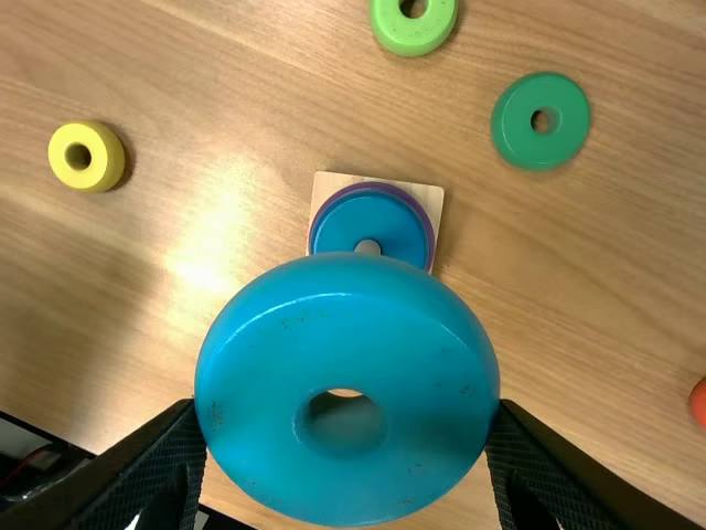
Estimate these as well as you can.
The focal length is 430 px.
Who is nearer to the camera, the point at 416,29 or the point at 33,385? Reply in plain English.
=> The point at 416,29 is nearer.
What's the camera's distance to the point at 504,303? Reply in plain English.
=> About 298 mm.
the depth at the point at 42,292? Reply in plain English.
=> Roughly 329 mm.
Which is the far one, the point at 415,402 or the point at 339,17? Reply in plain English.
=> I think the point at 339,17.
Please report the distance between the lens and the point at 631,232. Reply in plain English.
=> Maybe 282 mm.
